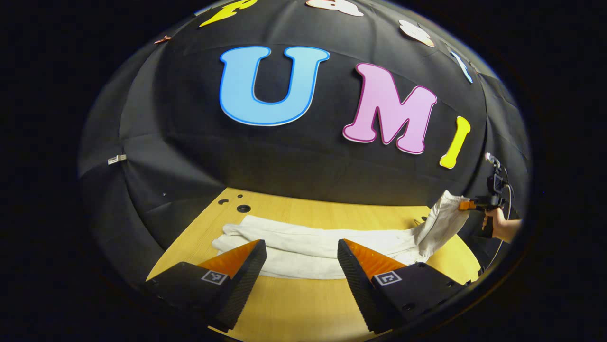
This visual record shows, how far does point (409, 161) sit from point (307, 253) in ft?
1.721

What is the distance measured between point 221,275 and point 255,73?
0.494m

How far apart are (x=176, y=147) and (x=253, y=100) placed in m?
0.414

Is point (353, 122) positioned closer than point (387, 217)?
Yes

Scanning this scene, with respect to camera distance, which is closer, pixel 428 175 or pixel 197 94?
pixel 197 94

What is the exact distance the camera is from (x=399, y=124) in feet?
1.333

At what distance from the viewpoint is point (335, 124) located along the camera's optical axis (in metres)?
0.427

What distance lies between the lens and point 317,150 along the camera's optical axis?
0.483 m

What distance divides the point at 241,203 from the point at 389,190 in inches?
24.88

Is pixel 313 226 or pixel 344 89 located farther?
pixel 313 226

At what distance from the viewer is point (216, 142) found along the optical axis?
0.470 m

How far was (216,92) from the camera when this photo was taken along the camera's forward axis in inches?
14.08

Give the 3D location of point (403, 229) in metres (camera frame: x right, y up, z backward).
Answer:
(0.416, -0.258, -0.487)

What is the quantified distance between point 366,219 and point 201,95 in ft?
2.656

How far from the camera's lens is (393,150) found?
0.465m

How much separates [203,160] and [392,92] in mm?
750

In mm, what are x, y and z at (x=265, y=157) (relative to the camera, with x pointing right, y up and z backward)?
(-131, 64, -512)

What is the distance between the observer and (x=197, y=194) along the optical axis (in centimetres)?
59.9

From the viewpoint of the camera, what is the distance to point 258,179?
58.7cm

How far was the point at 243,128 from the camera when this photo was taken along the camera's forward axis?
44.0 cm

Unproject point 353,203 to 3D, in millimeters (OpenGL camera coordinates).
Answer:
(224, -146, -636)
